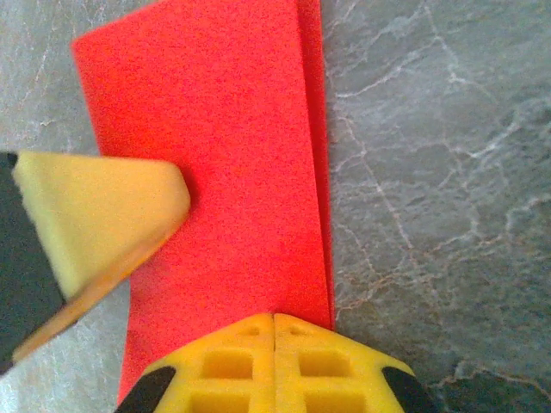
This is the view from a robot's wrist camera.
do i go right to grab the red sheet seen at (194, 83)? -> nope
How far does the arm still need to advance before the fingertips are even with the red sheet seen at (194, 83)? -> 0.8 in
